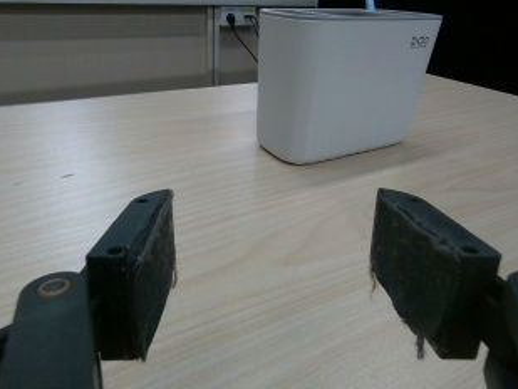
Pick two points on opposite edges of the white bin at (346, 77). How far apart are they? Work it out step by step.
Real size: about 14.1 cm
Opposite edges: (259, 84), (418, 89)
Size in the image = sqrt((418 - 259)^2 + (89 - 84)^2) = 159 px
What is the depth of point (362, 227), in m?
0.230
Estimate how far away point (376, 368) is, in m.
0.144
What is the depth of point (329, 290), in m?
0.180
